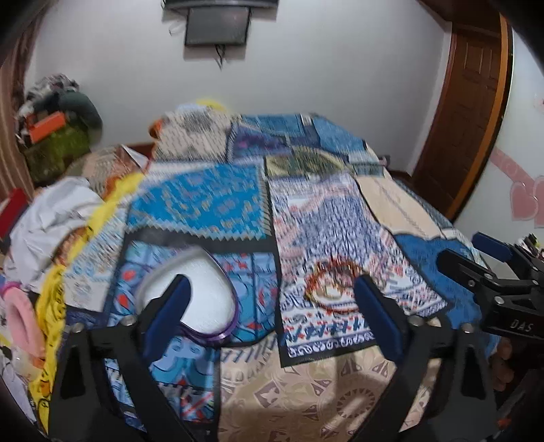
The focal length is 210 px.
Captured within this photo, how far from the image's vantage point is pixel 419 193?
1815mm

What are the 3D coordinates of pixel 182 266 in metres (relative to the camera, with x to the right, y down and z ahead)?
(-0.095, 0.050, 0.201)

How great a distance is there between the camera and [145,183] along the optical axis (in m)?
0.465

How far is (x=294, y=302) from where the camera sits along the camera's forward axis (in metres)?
0.175

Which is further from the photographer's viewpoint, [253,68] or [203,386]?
[253,68]

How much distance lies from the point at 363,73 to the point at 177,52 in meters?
1.378

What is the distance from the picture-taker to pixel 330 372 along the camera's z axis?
4.57 inches

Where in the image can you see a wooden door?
[466,112]

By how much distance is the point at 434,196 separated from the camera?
158.9cm

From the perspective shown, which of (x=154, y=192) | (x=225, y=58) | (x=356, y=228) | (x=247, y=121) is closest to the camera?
(x=356, y=228)

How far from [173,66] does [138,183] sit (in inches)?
43.92

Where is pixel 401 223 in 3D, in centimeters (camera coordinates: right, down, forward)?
(21.9, 0.8, 31.0)

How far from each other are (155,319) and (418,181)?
2.438m

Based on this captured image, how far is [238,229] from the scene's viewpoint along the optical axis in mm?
291

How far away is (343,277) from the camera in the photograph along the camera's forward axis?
0.199 m

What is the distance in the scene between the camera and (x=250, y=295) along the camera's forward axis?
0.694 ft

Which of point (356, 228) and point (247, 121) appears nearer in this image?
point (356, 228)

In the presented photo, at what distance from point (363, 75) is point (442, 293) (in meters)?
1.730
